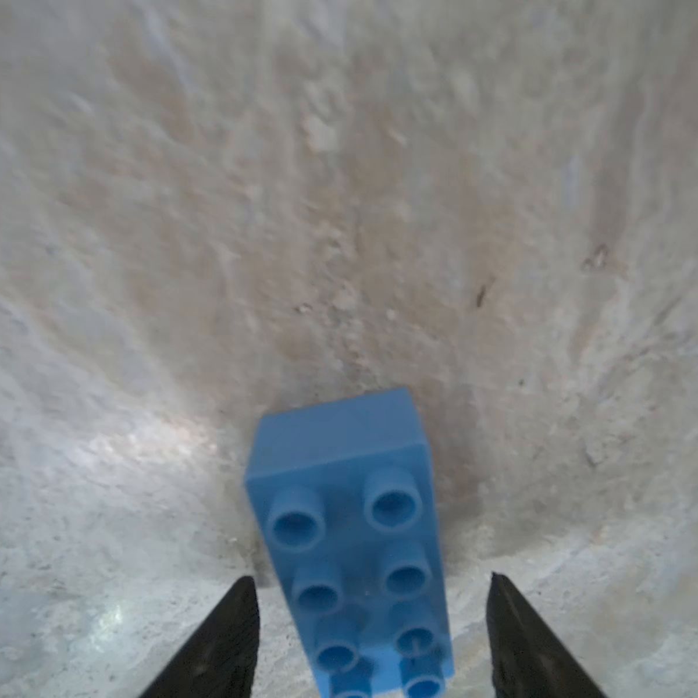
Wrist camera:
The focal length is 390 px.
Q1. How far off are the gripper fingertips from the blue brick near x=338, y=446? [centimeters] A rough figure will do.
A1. Roughly 5 centimeters.

